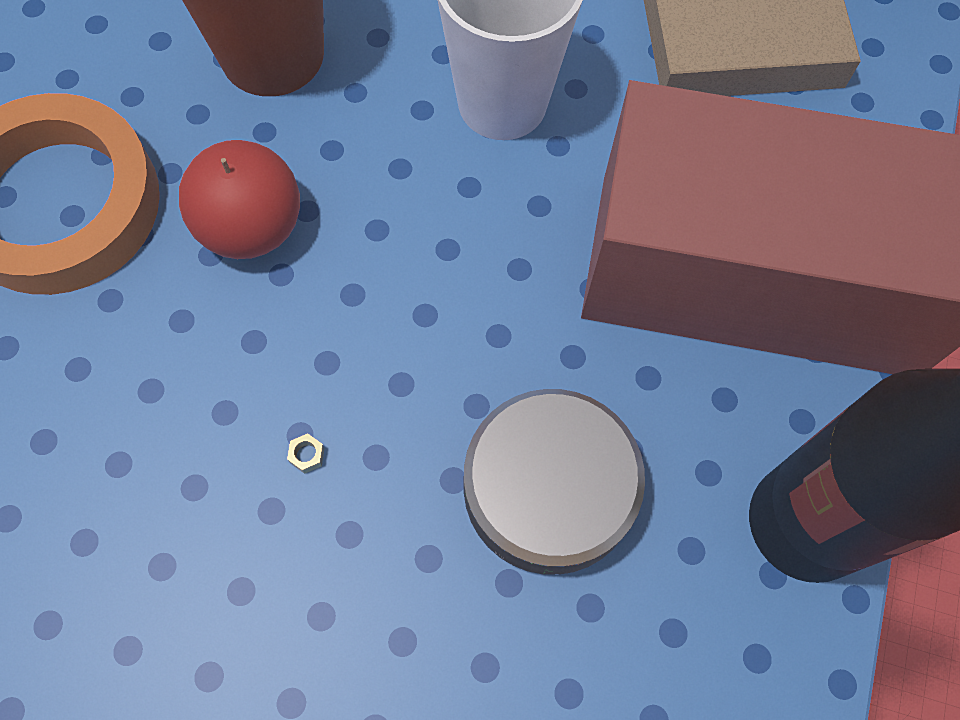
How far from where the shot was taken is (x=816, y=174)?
0.450 m

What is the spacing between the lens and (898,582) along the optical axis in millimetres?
1277

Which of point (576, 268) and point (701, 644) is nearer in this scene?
point (701, 644)

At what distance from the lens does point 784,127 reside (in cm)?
45.9

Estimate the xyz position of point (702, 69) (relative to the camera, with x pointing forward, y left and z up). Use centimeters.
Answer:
(54.8, -12.4, 16.2)

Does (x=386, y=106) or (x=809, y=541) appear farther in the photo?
(x=386, y=106)

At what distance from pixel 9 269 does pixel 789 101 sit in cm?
43.8

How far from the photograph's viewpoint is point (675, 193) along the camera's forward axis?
44.5 cm

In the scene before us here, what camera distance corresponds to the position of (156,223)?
538mm

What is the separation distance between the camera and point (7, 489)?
486mm

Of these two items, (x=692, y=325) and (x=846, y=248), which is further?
(x=692, y=325)

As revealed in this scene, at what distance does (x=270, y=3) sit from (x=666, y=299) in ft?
0.799

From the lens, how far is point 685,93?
1.523 ft

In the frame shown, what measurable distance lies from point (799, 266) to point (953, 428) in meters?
0.135

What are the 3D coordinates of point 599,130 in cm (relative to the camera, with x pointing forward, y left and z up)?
(56.4, -6.8, 13.1)

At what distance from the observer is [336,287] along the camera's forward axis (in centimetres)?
52.7

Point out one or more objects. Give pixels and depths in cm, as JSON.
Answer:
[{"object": "box", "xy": [779, 230], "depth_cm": 44.0}, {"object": "nut", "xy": [300, 444], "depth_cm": 49.1}]

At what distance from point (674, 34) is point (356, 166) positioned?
19.4 centimetres
